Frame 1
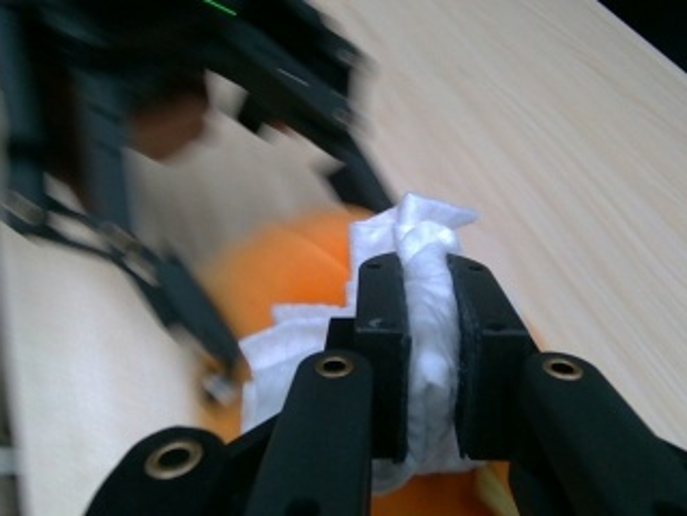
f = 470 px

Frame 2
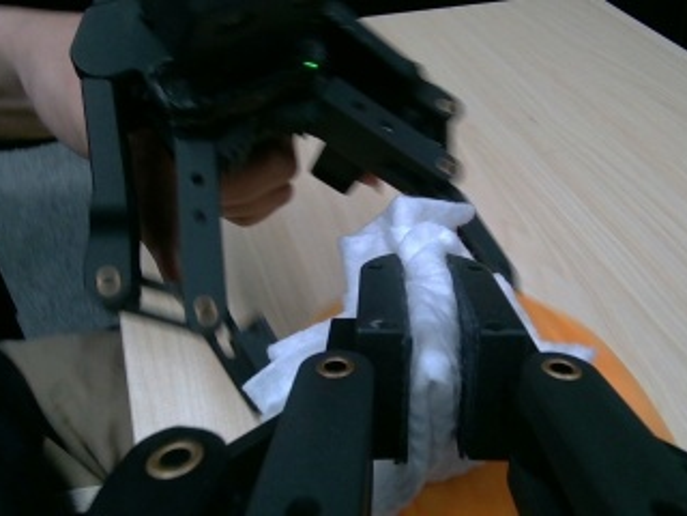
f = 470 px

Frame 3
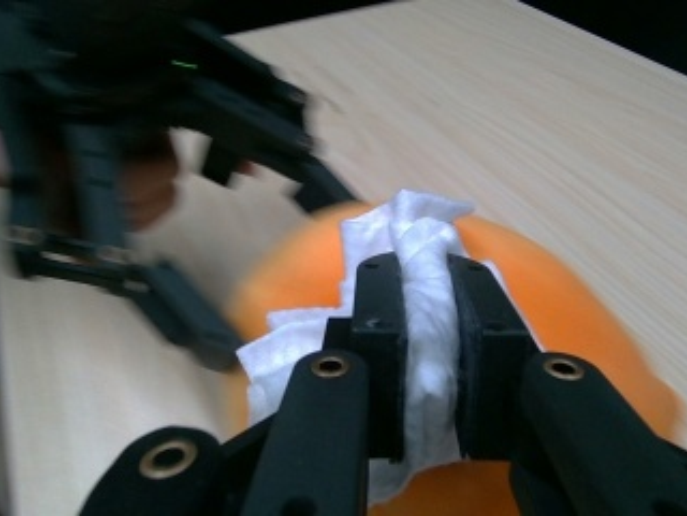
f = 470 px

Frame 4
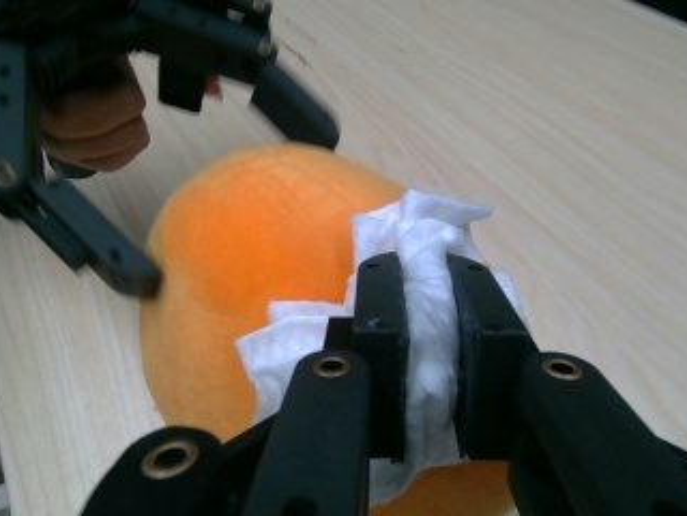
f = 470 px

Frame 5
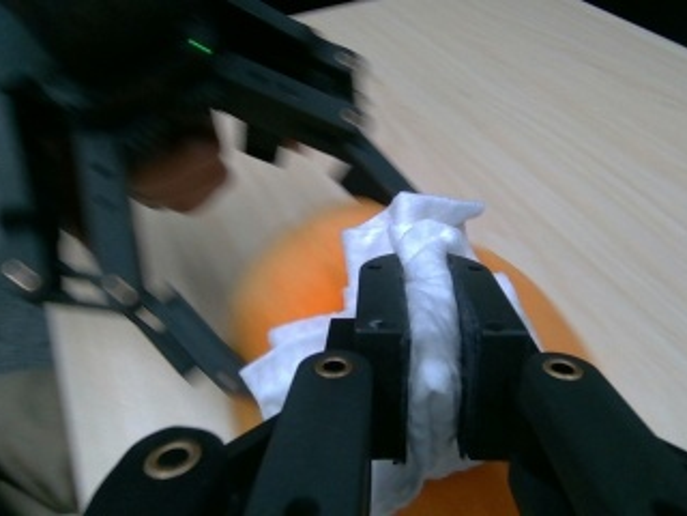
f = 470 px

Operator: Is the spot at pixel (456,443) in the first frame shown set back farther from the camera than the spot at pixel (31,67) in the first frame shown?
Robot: No.
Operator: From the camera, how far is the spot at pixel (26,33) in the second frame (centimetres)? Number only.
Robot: 18.3
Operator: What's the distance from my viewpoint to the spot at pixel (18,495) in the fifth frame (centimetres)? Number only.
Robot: 28.0
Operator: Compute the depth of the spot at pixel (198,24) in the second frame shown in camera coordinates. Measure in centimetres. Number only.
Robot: 11.9
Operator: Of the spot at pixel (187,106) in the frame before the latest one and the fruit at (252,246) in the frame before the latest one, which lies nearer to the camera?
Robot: fruit at (252,246) in the frame before the latest one
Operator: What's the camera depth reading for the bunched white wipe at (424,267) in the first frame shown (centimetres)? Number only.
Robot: 9.9
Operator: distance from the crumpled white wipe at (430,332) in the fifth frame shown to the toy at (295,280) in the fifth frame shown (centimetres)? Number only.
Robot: 5.2
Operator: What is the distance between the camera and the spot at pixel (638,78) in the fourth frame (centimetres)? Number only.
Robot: 36.9
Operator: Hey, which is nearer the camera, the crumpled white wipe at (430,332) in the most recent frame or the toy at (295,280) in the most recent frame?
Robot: crumpled white wipe
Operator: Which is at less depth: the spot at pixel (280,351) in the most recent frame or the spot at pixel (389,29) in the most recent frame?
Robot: spot at pixel (280,351) in the most recent frame
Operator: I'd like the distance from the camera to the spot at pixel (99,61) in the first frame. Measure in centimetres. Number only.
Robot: 12.9
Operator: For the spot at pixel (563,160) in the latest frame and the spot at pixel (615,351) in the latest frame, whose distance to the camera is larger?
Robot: spot at pixel (563,160) in the latest frame
